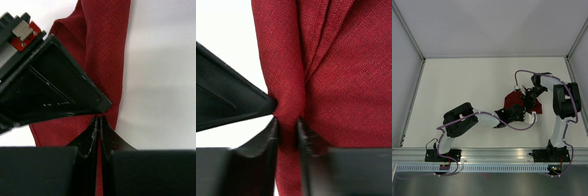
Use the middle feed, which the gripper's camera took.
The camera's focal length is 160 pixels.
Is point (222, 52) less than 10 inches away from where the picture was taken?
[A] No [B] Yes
B
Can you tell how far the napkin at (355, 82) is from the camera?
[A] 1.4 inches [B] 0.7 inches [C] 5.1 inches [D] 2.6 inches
C
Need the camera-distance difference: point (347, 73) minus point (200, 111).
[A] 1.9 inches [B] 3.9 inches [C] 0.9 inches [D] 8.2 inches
C
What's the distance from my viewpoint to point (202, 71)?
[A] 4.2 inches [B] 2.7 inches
A
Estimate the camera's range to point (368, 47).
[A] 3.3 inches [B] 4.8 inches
B
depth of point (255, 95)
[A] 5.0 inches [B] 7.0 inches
A
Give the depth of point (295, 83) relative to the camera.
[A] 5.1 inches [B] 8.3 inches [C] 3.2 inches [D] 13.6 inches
A
